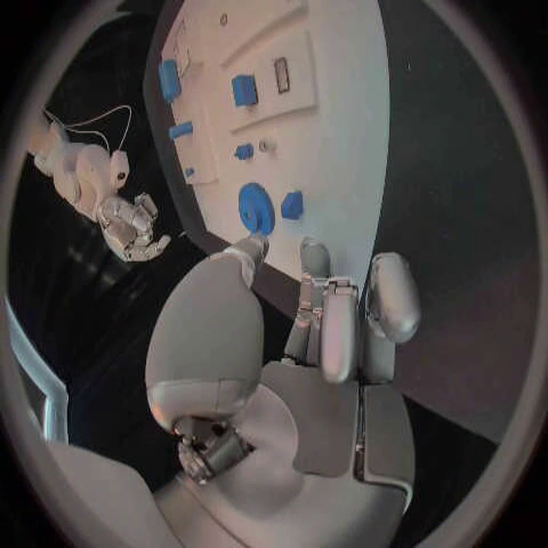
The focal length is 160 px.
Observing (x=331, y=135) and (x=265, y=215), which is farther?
(x=265, y=215)

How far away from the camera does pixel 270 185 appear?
16.7 centimetres

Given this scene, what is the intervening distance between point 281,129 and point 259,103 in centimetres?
3.0

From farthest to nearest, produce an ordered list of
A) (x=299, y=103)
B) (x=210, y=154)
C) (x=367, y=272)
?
(x=210, y=154), (x=367, y=272), (x=299, y=103)

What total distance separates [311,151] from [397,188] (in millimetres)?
73

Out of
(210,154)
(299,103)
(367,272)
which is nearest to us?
(299,103)

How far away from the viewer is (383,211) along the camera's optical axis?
0.334ft

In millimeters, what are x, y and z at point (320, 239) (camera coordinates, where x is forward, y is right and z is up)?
(162, 48, 31)

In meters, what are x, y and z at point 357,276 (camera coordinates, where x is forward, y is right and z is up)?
(0.150, 0.086, -0.002)

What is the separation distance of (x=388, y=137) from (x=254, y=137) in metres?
0.13

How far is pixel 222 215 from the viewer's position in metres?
0.29

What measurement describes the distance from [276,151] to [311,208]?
57 millimetres

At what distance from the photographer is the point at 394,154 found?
2.86 inches

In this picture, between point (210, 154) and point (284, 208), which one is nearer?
point (284, 208)

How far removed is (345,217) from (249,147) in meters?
0.12

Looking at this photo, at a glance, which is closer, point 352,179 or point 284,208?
point 352,179

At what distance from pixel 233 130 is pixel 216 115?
0.04 metres

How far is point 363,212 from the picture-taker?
0.365ft

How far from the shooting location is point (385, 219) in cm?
10.4

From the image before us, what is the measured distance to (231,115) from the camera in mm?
136

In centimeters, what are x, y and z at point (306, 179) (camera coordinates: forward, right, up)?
(13.2, 2.8, 7.0)

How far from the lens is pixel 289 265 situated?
0.23 meters

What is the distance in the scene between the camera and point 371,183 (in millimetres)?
94
